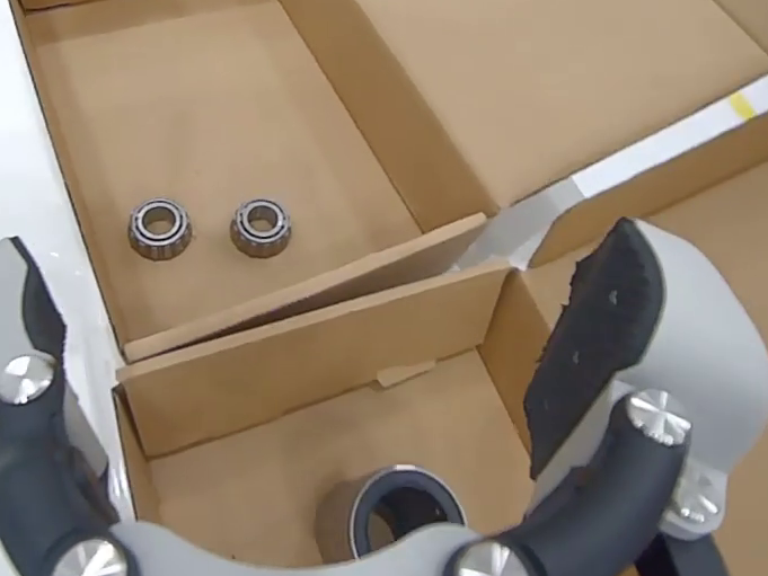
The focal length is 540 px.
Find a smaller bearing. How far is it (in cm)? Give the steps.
Position in the image: (261, 228)
Edges: (230, 228), (291, 228)
Size in pixels = 291 - 230 = 61 px
Real size: about 3.7 cm
Distance = focal length * real size / size in pixels = 540 * 3.7 / 61 = 32.8 cm
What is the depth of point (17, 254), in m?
0.10
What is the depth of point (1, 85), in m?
0.38
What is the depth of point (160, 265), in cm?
32.3
